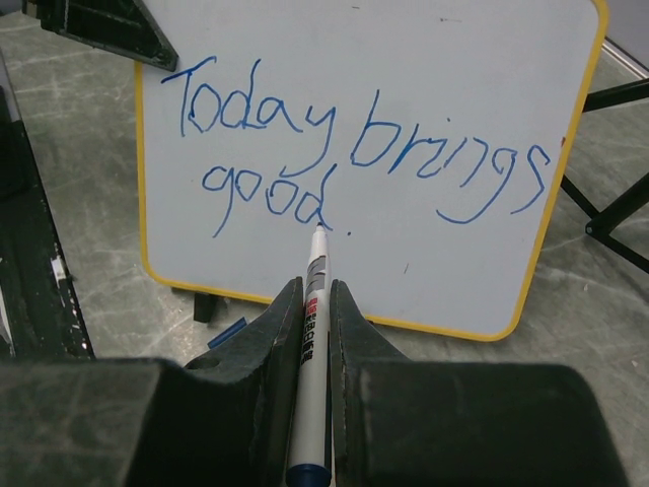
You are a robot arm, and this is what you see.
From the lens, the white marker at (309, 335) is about 12.1 cm away.
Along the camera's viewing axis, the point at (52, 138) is 49.7 cm out.
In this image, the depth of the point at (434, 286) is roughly 34.4 cm.
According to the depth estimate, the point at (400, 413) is 3.1 cm from the camera.
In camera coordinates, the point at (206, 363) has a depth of 7.6 cm.
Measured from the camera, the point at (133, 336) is 38.6 cm away.
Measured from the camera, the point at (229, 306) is 39.6 cm away.
